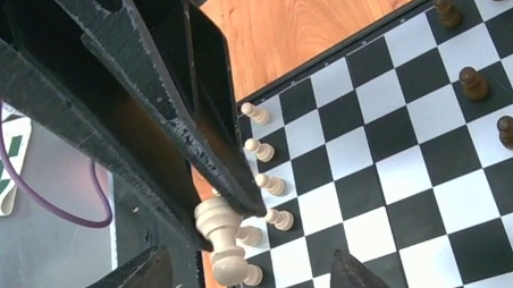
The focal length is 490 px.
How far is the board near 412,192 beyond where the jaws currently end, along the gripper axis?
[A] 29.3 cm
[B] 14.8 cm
B

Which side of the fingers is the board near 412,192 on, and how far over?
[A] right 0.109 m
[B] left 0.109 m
A

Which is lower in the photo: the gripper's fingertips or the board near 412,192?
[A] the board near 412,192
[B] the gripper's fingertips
B

